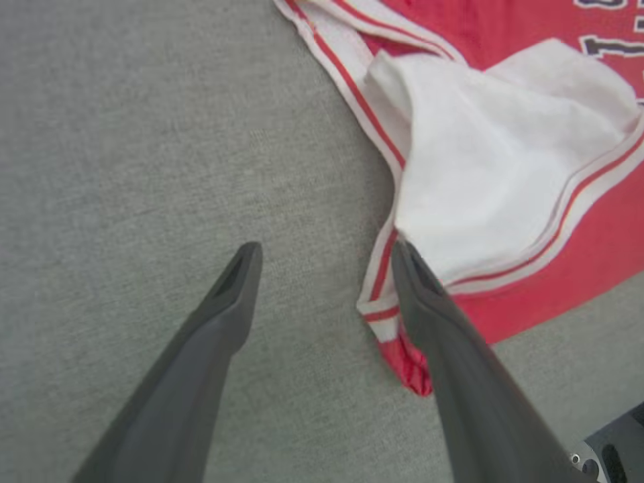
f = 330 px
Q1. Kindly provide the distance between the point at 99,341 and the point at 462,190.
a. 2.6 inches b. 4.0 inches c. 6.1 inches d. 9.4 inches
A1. c. 6.1 inches

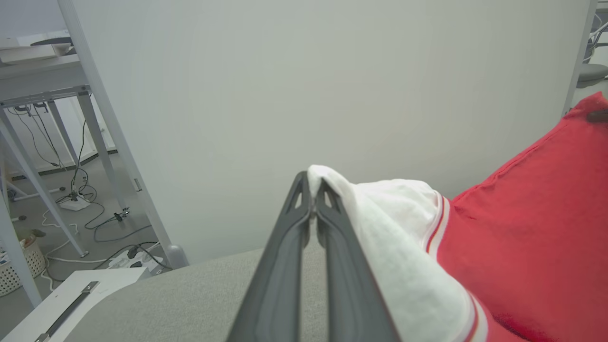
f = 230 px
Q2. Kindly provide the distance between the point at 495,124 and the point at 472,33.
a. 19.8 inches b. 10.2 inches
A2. b. 10.2 inches

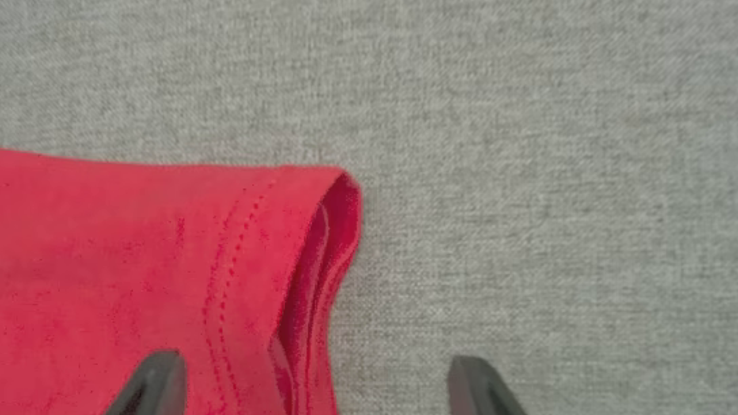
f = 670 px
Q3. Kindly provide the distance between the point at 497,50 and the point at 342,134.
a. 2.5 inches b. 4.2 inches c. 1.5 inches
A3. c. 1.5 inches

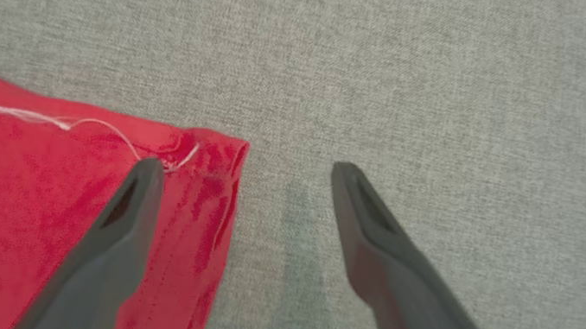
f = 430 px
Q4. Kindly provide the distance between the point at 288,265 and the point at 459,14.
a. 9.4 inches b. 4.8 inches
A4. b. 4.8 inches

